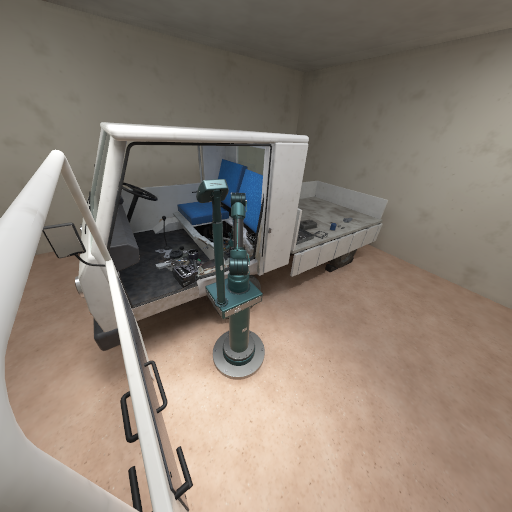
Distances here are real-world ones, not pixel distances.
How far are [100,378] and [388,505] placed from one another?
2129 mm

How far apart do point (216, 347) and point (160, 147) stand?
321.6 centimetres

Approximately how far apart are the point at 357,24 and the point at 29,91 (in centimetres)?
377.9

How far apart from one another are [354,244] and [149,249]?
2639 mm

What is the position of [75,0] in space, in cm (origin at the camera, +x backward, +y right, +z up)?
(-206.7, -185.9, 263.2)

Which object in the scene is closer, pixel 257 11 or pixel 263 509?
pixel 263 509

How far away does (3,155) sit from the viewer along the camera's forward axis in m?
2.43

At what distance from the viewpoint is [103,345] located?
140.8 cm

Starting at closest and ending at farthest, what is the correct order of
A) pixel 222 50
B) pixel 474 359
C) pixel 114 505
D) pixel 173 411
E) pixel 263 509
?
pixel 114 505, pixel 263 509, pixel 173 411, pixel 474 359, pixel 222 50

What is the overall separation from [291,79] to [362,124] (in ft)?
5.77

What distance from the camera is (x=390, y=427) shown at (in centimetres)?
146.2

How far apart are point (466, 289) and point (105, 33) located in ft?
19.07

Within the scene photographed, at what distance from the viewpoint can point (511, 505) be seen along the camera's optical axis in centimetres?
117.6

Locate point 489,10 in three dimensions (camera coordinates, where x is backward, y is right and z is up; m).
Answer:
(-1.818, 2.115, 2.224)

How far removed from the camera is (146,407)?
0.54 m

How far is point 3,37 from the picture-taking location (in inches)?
81.86

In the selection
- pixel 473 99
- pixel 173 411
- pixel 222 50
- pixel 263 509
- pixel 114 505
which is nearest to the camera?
pixel 114 505

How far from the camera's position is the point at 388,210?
3.46 m

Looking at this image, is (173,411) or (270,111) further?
(270,111)

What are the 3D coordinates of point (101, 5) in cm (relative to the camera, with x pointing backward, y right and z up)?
(-212.8, -163.8, 265.7)

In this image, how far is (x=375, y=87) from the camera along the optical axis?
3147 millimetres

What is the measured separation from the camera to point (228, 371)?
1.69 meters

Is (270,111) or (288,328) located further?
(270,111)
